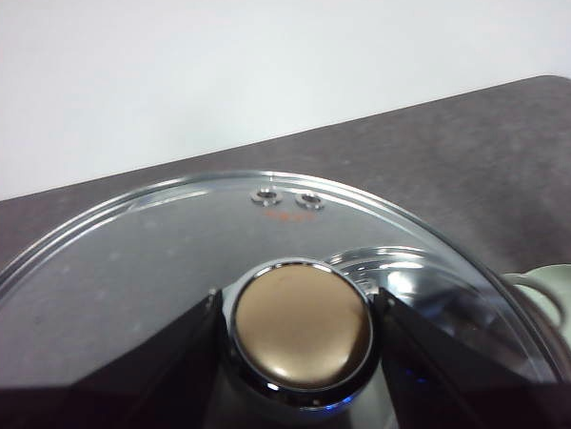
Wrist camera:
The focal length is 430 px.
Depth-wise, of the surface at (433, 393) and the surface at (485, 181), the nearer is the surface at (433, 393).
The surface at (528, 421) sits 2.3 in from the camera.
In camera coordinates, the surface at (351, 62) has a depth of 30.7 in.
Checking the surface at (331, 128) against the surface at (485, 241), the farther from the camera turns out to be the surface at (331, 128).
